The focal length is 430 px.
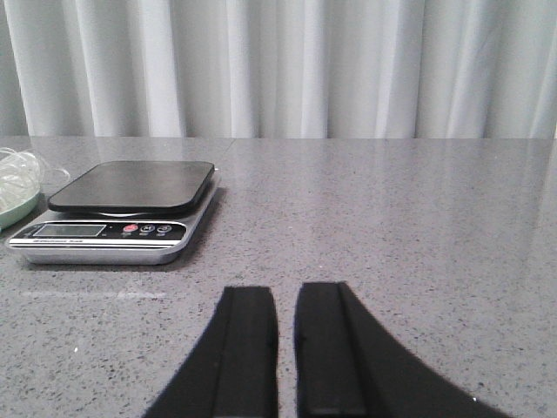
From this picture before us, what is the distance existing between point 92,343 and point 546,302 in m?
0.306

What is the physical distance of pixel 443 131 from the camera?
783 mm

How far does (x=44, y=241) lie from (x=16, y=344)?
10.5cm

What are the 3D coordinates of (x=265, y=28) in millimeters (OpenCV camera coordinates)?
(-19, -297, 749)

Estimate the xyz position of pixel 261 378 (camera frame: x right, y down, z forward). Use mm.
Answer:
(-3, 32, 76)

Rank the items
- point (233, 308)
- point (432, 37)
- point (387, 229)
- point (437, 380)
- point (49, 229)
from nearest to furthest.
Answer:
1. point (437, 380)
2. point (233, 308)
3. point (49, 229)
4. point (387, 229)
5. point (432, 37)

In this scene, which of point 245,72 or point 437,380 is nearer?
point 437,380

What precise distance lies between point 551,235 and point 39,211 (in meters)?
0.516

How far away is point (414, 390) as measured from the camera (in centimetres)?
7.0

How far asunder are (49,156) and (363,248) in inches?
21.45

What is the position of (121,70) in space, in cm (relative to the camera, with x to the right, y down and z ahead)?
(-28.6, -23.9, 80.1)

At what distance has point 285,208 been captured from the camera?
471mm

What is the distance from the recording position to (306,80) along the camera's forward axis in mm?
758

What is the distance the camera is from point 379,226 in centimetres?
42.3

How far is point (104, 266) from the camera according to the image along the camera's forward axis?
354 mm

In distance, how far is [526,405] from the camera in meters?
0.219

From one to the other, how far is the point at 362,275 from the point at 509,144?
1.754 feet

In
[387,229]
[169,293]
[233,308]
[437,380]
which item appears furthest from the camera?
[387,229]

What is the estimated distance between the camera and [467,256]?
367mm

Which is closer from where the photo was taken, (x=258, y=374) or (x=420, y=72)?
(x=258, y=374)

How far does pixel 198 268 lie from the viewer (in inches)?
13.72

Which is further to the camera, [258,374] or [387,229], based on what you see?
[387,229]

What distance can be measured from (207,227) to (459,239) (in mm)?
239
